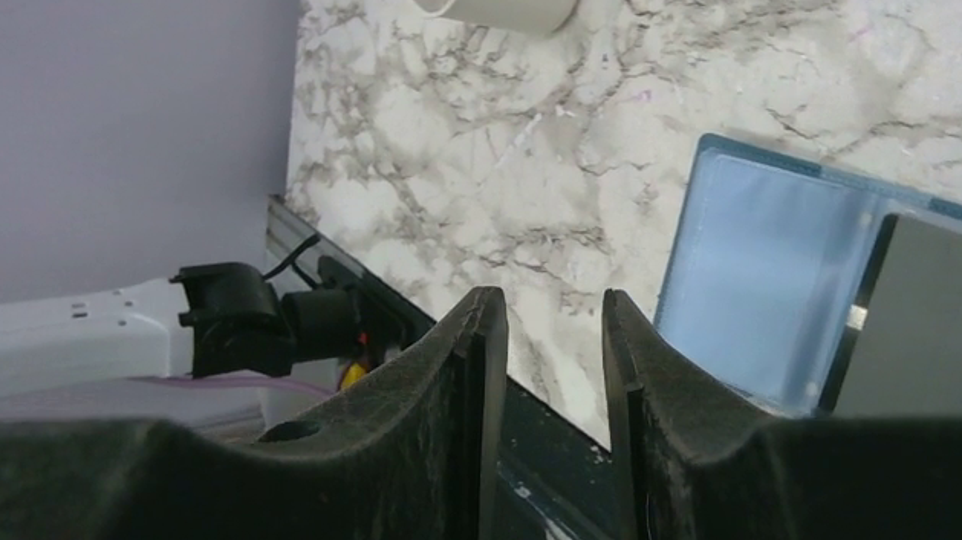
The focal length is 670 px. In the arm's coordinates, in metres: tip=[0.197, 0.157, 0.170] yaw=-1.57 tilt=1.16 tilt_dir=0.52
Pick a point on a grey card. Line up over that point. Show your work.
Grey card: at (956, 286)
Where the gripper would land: (866, 275)
Error right in the image ≈ 0.031 m
Error up in the image ≈ -0.003 m
Image right, in the arm's axes = (cos(yaw), sin(yaw)) = (cos(-1.57), sin(-1.57)) = (0.001, -1.000)
Image up, in the arm's axes = (-sin(yaw), cos(yaw)) = (1.000, 0.001)
Move = error right × image right + error up × image up = 0.031 × (0.001, -1.000) + (-0.003) × (1.000, 0.001) = (-0.003, -0.031) m
New position = tip + move = (0.197, 0.157) + (-0.003, -0.031) = (0.194, 0.126) m
Distance to move = √((-0.003)² + (-0.031)²) = 0.031 m
Lined up before the move (within 0.02 m)? 0.031 ≥ 0.02, so no
